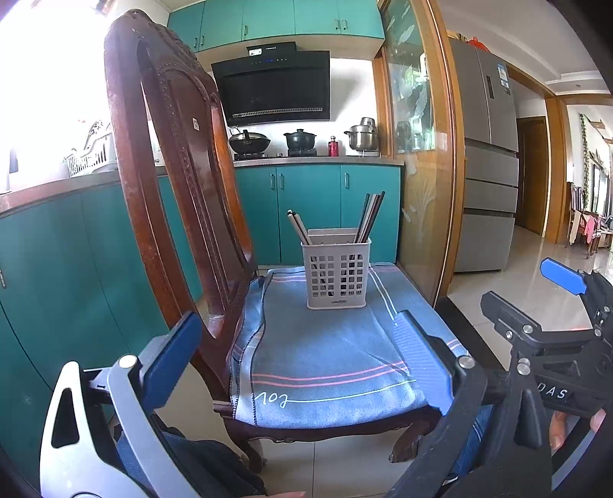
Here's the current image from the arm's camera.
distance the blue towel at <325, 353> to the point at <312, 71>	72 inches
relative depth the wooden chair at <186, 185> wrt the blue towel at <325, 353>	-3 inches
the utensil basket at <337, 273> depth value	19 inches
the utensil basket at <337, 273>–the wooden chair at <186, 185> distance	13 inches
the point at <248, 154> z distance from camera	64 inches
